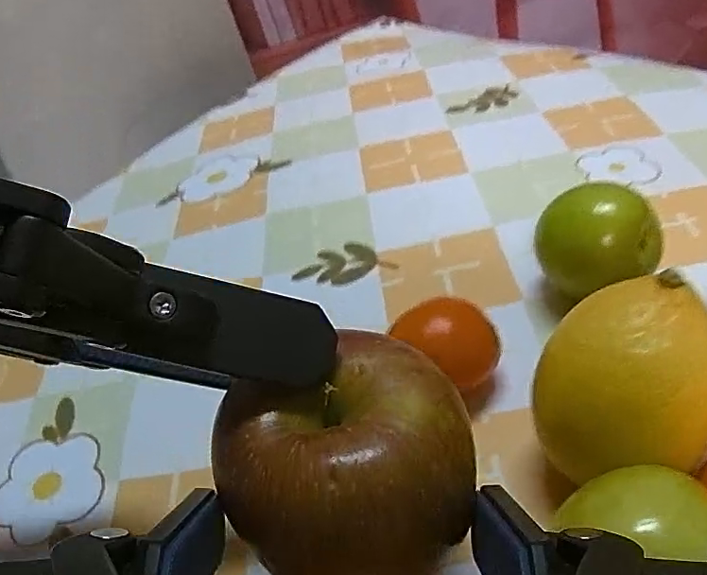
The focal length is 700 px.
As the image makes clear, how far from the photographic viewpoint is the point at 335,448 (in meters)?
0.13

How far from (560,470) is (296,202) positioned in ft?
0.77

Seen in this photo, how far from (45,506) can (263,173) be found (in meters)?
0.24

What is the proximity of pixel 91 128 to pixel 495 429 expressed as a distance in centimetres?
115.6

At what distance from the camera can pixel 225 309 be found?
0.446ft

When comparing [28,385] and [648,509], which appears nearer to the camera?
[648,509]

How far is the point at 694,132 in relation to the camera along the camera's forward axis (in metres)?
0.34

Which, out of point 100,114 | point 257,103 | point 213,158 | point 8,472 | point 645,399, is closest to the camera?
point 645,399

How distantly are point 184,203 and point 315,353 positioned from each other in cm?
30.4

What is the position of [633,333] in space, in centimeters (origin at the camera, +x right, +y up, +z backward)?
(7.1, -1.1, -16.9)

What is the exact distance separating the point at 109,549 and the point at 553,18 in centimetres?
84.5

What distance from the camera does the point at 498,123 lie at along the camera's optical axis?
400mm

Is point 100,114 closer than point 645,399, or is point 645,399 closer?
point 645,399

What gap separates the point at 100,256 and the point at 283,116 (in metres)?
0.39

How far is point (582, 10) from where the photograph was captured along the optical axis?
31.02 inches

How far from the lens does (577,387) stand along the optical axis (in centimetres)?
17.5

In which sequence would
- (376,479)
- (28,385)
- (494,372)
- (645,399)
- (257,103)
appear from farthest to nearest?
(257,103) > (28,385) > (494,372) > (645,399) > (376,479)

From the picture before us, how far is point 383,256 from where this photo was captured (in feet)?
1.06

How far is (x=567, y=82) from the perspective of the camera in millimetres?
424

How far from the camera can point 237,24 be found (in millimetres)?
801

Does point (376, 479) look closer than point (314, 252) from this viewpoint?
Yes

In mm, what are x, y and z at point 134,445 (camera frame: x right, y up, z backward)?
(-87, -62, -267)

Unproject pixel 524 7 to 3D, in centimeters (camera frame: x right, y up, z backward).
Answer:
(20.5, 34.1, -79.2)
